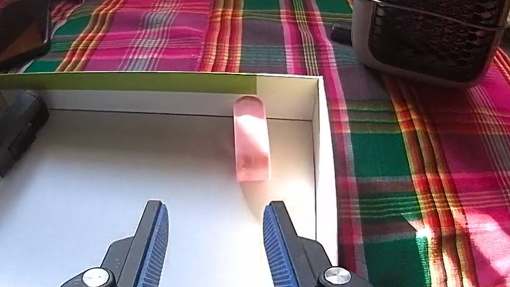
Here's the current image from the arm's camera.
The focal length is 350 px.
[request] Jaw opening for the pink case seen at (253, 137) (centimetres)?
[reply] Around 1.8 centimetres, I'd say.
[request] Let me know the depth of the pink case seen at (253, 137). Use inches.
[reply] 7.0 inches or so.
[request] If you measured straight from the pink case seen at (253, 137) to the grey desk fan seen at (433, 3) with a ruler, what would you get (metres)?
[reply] approx 0.150 metres
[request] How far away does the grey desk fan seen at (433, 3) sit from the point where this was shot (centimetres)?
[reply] It's 18.2 centimetres away.
